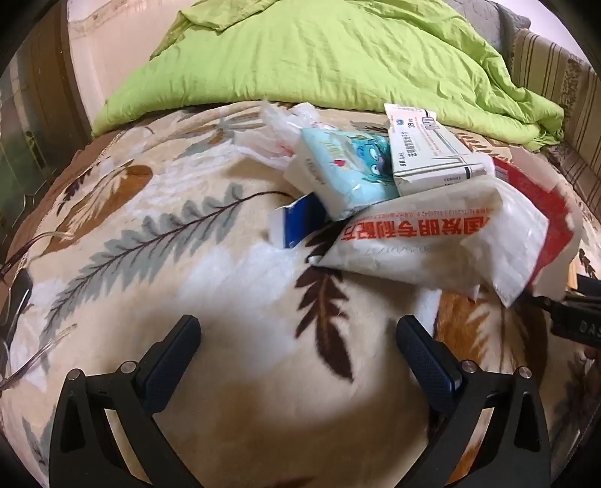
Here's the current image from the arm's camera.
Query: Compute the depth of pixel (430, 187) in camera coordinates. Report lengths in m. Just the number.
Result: 0.101
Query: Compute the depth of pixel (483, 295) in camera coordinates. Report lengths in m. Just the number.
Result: 0.120
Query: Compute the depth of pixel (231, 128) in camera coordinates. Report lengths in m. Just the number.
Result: 0.279
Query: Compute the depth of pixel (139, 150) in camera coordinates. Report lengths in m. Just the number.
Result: 0.254
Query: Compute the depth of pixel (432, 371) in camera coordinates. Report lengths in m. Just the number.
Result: 0.068
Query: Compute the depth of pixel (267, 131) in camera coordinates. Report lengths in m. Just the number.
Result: 0.150
